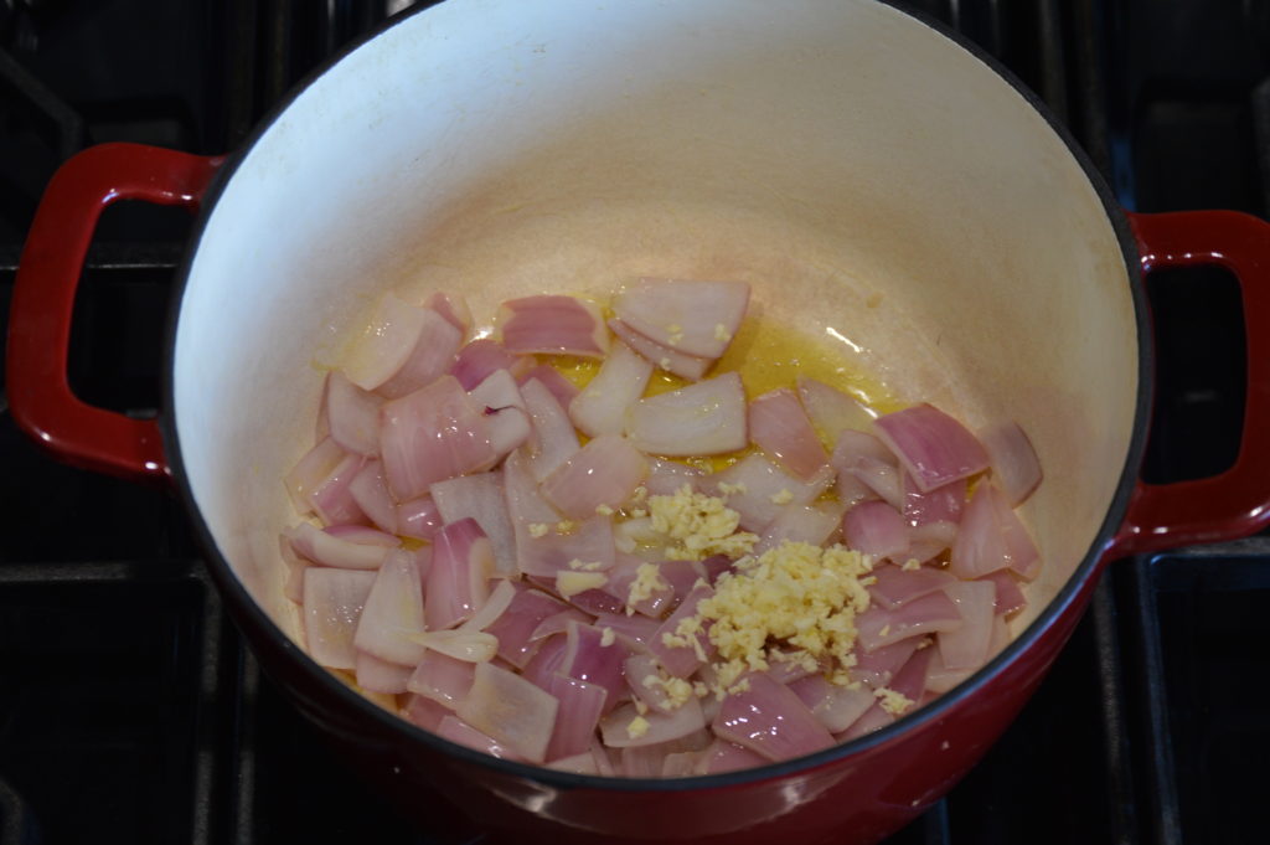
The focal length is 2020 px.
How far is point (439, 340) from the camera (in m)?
0.502
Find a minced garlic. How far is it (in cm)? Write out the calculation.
Pixel: (783, 609)
Edge pixels: (669, 644), (861, 586)
Span in the image = √((861 − 669)² + (644 − 586)²) = 201 px
True span ≈ 4.4 cm
Depth = focal length × true span / span in the image = 2020 × 4.4 / 201 = 44.2 cm
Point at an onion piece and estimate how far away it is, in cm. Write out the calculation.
Pixel: (683, 313)
Edge pixels: (613, 305), (743, 318)
Span in the image = √((743 − 613)² + (318 − 305)²) = 131 px
True span ≈ 3.3 cm
Depth = focal length × true span / span in the image = 2020 × 3.3 / 131 = 50.9 cm
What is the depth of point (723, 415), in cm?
49.7
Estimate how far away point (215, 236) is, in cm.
43.7
